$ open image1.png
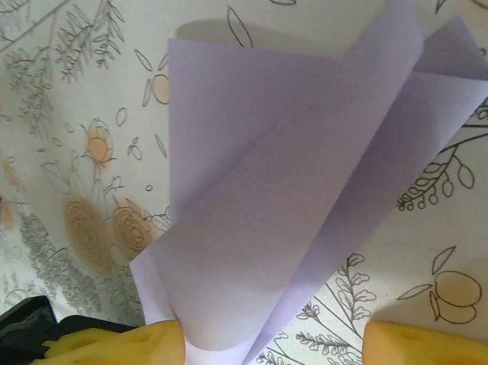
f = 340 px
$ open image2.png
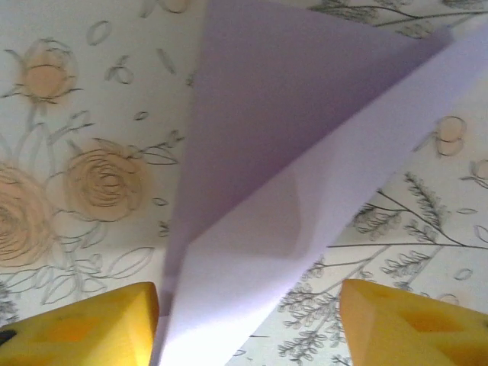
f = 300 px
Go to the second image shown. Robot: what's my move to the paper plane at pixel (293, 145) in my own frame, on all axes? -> 1.5 centimeters to the right, 4.1 centimeters up, 2.7 centimeters forward.
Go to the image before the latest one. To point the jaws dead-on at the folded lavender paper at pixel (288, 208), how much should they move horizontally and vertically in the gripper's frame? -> 0.3 centimeters to the right, 3.5 centimeters up.
